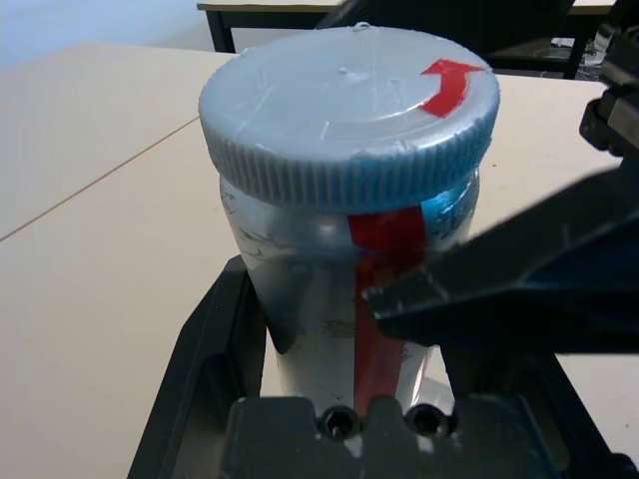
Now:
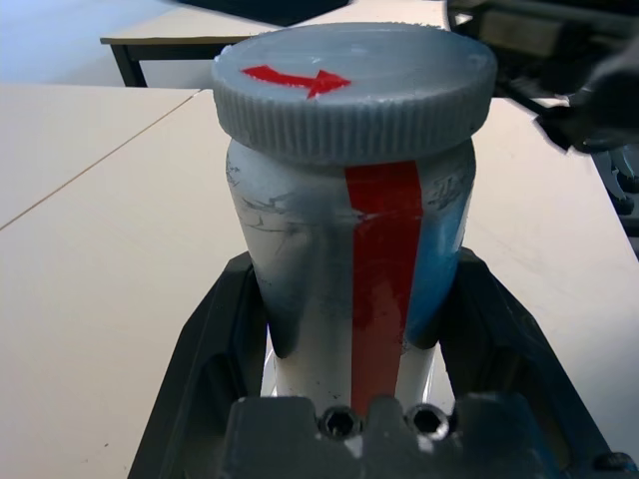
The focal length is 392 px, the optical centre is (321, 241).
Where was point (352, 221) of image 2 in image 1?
moved
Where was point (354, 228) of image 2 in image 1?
moved
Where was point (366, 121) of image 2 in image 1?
moved
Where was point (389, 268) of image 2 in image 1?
moved
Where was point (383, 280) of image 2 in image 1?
moved
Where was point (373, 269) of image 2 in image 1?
moved
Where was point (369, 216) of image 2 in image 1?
moved
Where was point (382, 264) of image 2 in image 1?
moved
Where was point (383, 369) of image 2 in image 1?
on the gripper
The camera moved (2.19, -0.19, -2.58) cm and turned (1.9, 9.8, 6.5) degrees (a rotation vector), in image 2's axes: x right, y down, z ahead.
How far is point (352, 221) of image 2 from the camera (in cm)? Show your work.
In image 1: it moved, so can't triangulate
Estimated depth ~ 7.1 cm
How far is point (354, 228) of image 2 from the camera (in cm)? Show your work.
In image 1: it moved, so can't triangulate
Estimated depth ~ 7.1 cm
